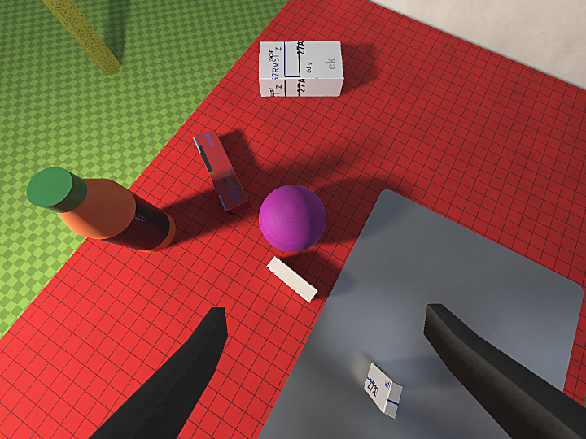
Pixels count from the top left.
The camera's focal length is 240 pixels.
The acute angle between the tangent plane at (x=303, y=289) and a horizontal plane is 0°.
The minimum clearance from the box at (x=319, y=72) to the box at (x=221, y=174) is 8.8 cm.
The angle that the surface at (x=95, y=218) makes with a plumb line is 26°.
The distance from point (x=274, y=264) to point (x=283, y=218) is 5.8 cm.
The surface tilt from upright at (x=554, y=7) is 0°.
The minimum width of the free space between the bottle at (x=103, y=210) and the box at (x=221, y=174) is 6.3 cm.
